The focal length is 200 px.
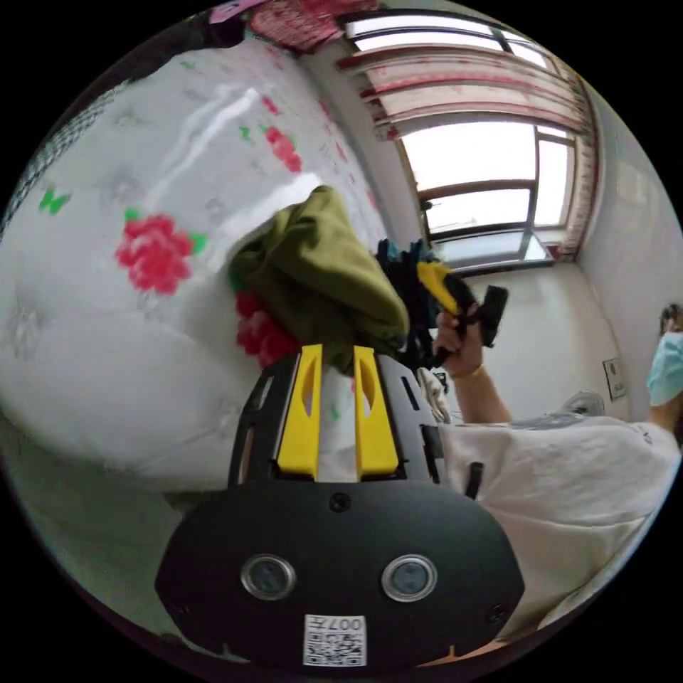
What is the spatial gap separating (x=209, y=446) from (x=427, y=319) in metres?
1.060

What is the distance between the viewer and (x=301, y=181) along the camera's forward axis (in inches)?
15.52

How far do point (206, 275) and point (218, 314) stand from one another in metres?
0.047

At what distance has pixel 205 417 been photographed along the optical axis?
0.520ft

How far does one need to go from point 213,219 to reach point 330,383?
33.3 cm

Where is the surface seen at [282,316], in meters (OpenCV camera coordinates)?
(-0.081, -0.041, 0.254)

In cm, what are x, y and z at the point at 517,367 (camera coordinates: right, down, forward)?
(186.4, 21.1, 166.7)

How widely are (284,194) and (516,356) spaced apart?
246.6 cm

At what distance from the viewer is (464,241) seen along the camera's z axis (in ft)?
7.110

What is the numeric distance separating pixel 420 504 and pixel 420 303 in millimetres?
980

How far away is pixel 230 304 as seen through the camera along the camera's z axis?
0.679 ft

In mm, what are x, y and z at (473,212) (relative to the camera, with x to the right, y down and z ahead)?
(1602, -1677, 1834)

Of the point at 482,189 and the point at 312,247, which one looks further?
the point at 482,189

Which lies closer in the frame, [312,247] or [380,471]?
[380,471]

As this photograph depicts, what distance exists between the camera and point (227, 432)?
0.176 m

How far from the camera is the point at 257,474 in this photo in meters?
0.056

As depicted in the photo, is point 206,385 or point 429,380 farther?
point 429,380

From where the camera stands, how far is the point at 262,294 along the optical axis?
0.227m

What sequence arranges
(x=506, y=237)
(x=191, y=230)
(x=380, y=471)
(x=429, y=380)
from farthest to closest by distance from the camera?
(x=506, y=237) → (x=429, y=380) → (x=191, y=230) → (x=380, y=471)

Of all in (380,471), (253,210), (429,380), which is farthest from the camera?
(429,380)

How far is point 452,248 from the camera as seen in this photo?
229.4 cm

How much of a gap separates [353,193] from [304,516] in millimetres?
1192

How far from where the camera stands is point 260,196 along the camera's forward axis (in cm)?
26.4
